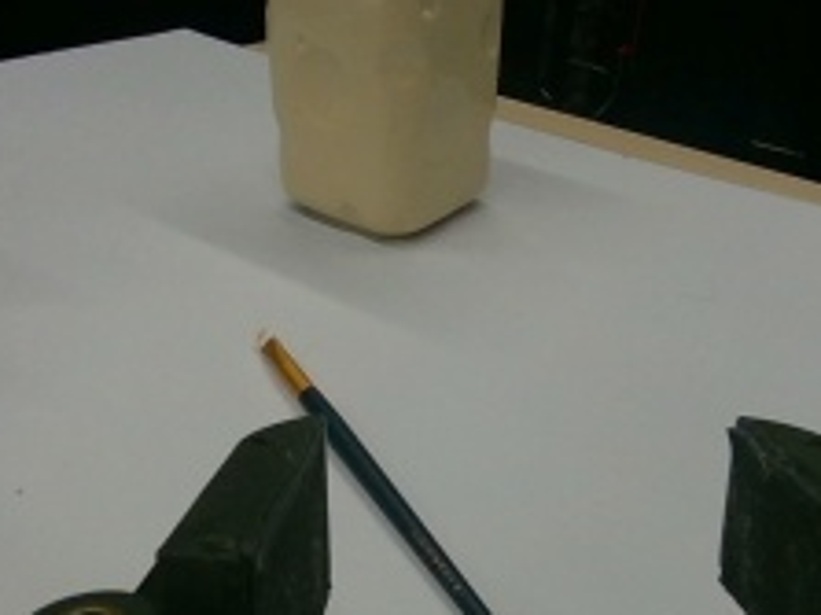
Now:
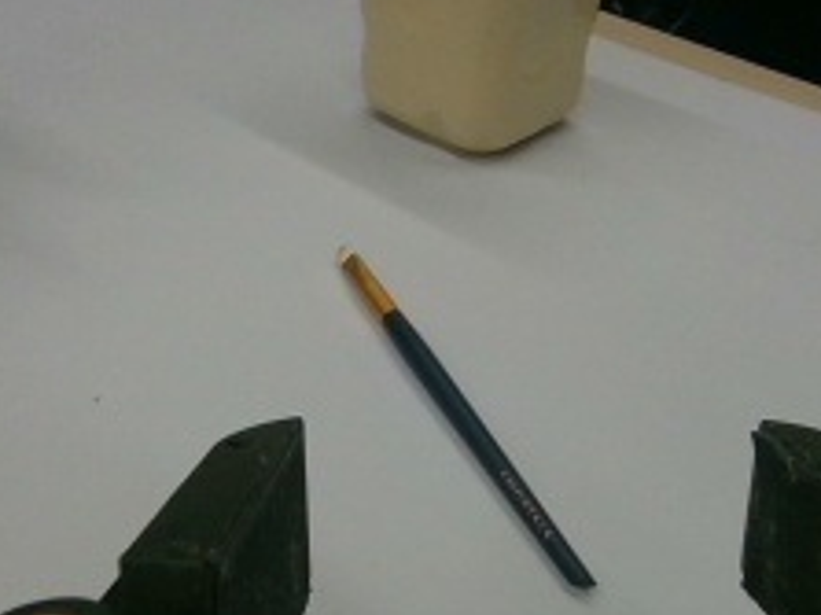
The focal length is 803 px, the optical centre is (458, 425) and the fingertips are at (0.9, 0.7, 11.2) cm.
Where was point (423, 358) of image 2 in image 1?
[338, 430]
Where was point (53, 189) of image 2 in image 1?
out of view
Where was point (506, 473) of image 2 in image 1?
[417, 532]
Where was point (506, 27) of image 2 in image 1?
[407, 120]
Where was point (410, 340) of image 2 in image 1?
[324, 414]
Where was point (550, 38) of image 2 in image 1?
[452, 126]
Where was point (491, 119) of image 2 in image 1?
[403, 204]
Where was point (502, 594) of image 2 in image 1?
out of view
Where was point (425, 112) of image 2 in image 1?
[340, 202]
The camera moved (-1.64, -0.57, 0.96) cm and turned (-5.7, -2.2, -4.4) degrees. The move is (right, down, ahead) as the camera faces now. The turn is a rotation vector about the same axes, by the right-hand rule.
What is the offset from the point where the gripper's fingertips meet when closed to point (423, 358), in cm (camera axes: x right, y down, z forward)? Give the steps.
Match in image 1: (338, 430)
Lens distortion: small
Without the rotation = (338, 430) rotated by (5.7, 2.2, 4.4) degrees = (372, 342)
Shift in x = 372 − 423 = -51 px
Pixels from centre = 372 − 458 = -86 px
Depth = (focal length × move right − pixels from centre × move ahead) / shift = (803 × (-1.64) − (-86) × 0.96) / (-51) = (-1316.92 − (-82.56)) / (-51) = -1234.36 / (-51) = 24.2 cm
Right of the camera = (x − centre x) × depth / focal length = (423 − 458) × 24.2 / 803 = -1.1 cm
Down from the camera = (y − centre y) × depth / focal length = (358 − 425) × 24.2 / 803 = -2.0 cm
From the fingertips = (right, down, depth) − fingertips = (-1.1, -2.0, 24.2) − (0.9, 0.7, 11.2) = (-2.0, -2.7, 13.0) cm
Would the fingertips close on that exact spot? no
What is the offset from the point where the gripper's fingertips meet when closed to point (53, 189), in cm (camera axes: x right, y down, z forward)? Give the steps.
Match in image 1: out of view, so can't triangulate
Depth by eye ≈ 29.7 cm
Right of the camera = (x − centre x) × depth / focal length = (53 − 458) × 29.7 / 803 = -15.0 cm
Down from the camera = (y − centre y) × depth / focal length = (189 − 425) × 29.7 / 803 = -8.7 cm
From the fingertips = (right, down, depth) − fingertips = (-15.0, -8.7, 29.7) − (0.9, 0.7, 11.2) = (-15.9, -9.4, 18.5) cm
Would the fingertips close on that exact spot? no
